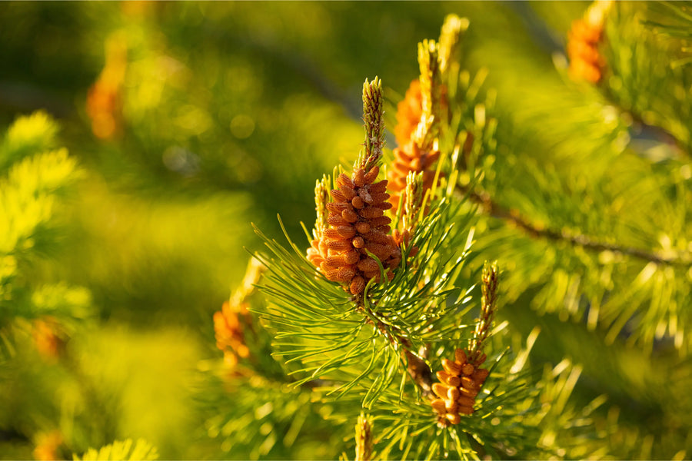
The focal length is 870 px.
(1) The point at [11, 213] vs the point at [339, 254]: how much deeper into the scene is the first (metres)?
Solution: 0.11 m
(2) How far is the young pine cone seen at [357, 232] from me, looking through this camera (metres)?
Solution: 0.28 m
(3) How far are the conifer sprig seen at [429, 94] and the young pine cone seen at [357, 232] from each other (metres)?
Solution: 0.06 m
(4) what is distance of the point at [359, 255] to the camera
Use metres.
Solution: 0.28 m
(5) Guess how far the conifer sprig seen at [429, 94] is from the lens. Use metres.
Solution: 0.31 m
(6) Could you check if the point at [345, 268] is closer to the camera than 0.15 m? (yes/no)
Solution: no
